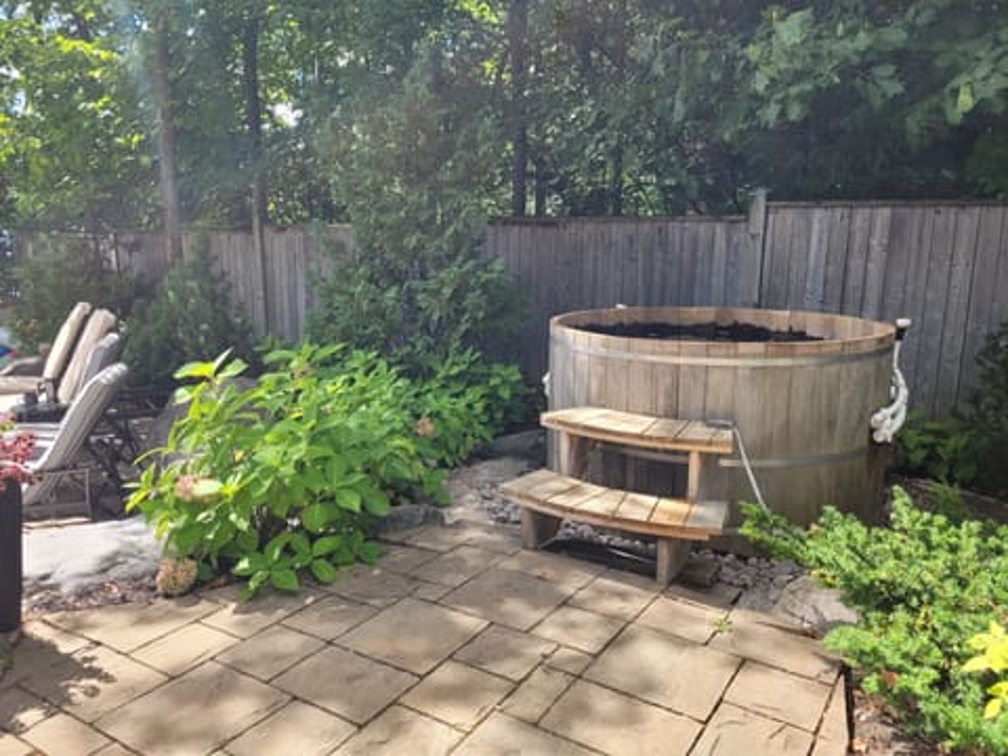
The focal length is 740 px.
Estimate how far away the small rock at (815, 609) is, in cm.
254.3
